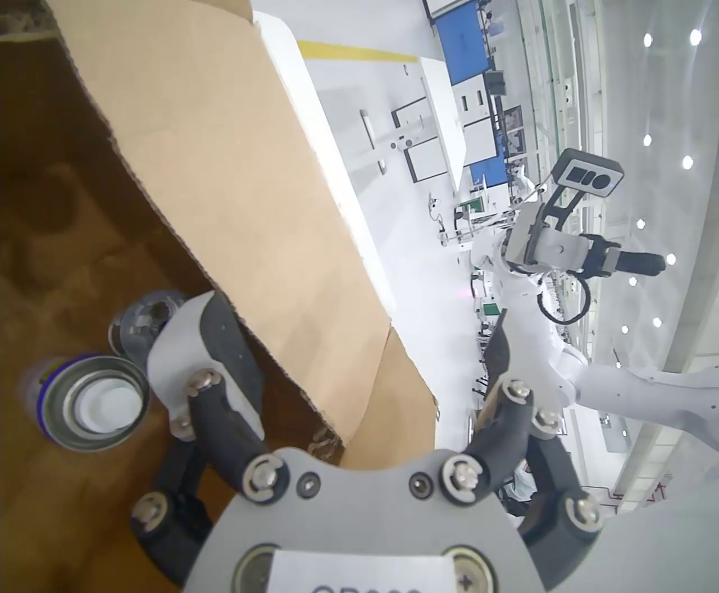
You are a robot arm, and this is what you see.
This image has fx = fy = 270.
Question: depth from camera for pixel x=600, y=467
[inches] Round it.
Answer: 174 inches

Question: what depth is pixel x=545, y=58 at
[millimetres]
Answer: 4292 millimetres

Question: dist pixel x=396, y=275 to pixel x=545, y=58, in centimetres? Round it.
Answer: 529 centimetres

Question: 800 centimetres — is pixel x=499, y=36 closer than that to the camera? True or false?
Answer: true

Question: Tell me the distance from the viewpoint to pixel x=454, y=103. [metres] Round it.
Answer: 1.59 metres

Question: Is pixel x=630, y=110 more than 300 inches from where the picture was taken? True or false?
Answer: false

